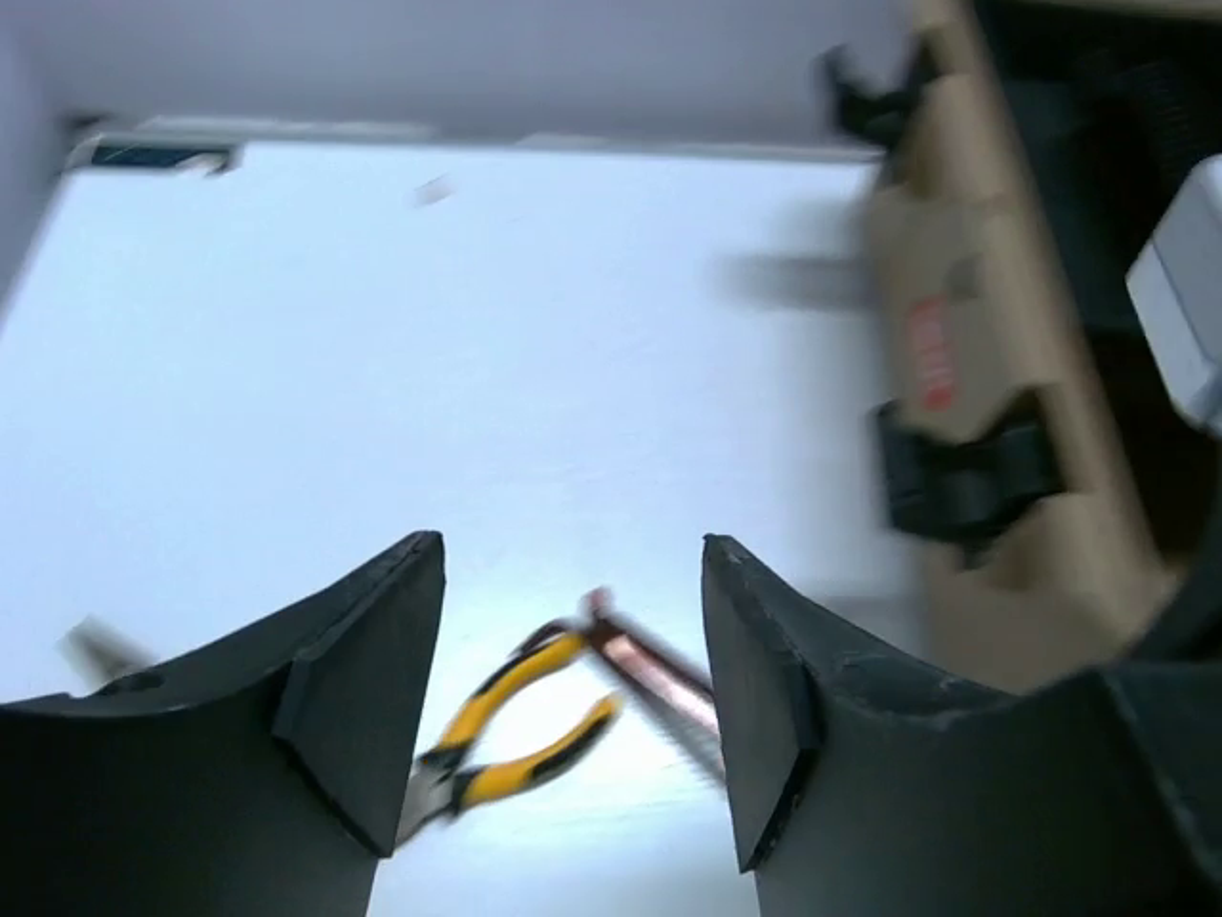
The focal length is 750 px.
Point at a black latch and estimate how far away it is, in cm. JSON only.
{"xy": [965, 469], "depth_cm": 30.8}
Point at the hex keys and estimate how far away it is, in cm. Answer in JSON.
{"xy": [659, 675], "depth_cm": 39.4}
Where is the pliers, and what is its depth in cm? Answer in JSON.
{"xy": [503, 780], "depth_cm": 35.5}
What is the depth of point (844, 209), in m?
0.599
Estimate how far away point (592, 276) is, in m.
0.540
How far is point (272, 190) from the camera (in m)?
0.563
